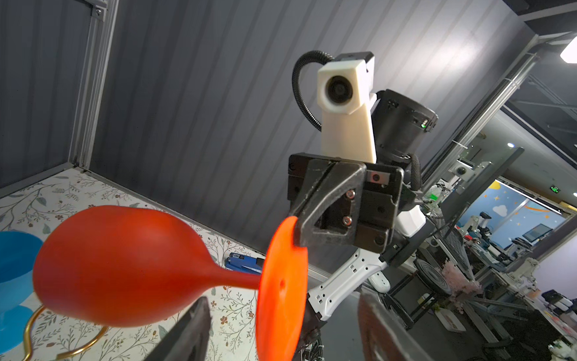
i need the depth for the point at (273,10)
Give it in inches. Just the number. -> 22.1
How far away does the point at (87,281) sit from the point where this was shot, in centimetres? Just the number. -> 11.6
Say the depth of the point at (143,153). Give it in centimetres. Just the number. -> 70.9
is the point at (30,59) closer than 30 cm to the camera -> No
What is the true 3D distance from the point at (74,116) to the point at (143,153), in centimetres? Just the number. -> 19.5
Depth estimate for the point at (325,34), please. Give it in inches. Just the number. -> 22.9
